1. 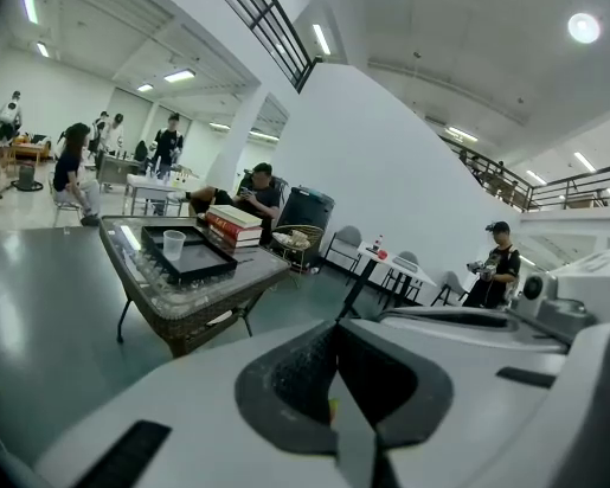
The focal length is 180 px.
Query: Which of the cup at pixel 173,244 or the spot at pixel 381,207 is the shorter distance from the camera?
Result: The cup at pixel 173,244
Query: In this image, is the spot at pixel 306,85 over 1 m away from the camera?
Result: Yes
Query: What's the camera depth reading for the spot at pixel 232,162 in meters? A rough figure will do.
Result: 2.6 m
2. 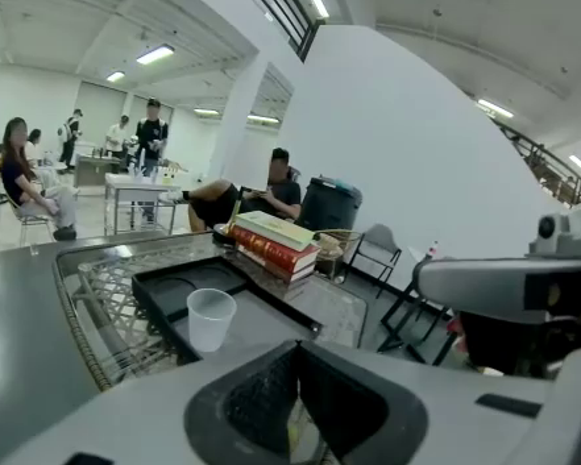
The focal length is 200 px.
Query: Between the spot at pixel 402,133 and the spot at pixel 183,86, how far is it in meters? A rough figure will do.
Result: 4.8 m
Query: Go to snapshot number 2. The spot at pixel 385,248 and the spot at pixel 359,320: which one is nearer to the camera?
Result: The spot at pixel 359,320
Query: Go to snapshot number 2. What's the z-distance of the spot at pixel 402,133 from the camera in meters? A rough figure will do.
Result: 2.3 m
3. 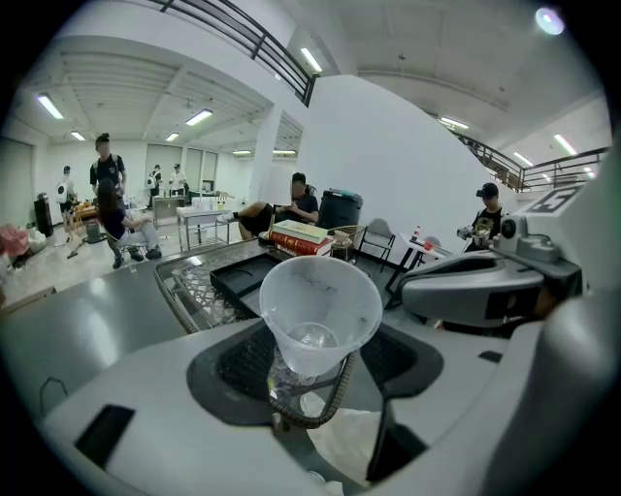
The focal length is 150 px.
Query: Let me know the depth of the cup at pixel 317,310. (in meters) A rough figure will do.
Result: 0.1 m
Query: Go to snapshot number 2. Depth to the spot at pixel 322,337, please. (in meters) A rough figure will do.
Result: 0.4 m
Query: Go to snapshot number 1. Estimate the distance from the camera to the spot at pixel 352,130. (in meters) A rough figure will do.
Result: 2.6 m
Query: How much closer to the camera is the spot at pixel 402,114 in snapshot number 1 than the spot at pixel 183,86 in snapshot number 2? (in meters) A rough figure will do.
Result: 1.5 m
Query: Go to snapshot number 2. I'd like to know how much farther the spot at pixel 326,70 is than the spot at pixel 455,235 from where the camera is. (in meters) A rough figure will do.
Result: 0.5 m
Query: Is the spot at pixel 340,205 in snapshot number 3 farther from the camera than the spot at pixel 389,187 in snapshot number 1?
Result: No
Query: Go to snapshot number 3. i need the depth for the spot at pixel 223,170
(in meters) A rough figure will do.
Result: 4.7 m
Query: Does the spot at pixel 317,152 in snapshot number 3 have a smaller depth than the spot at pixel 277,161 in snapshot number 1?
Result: Yes
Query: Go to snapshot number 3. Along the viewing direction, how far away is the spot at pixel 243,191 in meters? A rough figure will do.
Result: 5.3 m
